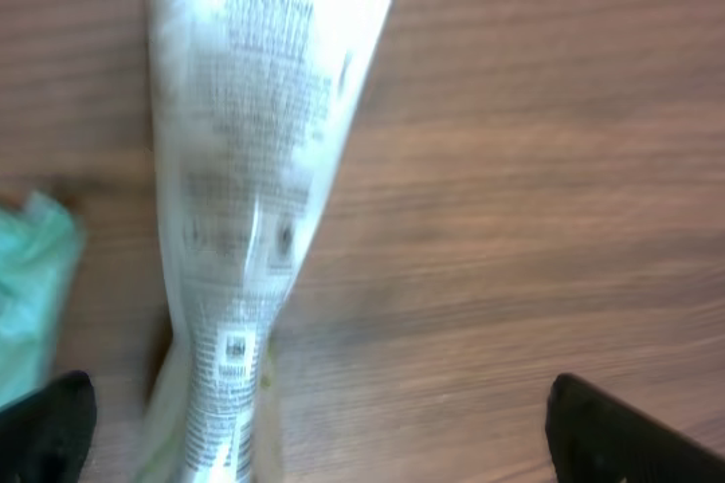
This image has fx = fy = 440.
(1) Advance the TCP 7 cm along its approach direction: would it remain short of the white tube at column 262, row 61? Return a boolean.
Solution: False
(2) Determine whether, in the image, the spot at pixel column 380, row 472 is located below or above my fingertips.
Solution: Below
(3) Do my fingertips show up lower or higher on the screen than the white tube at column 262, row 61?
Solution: Lower
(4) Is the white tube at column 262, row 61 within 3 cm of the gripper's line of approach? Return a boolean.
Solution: False
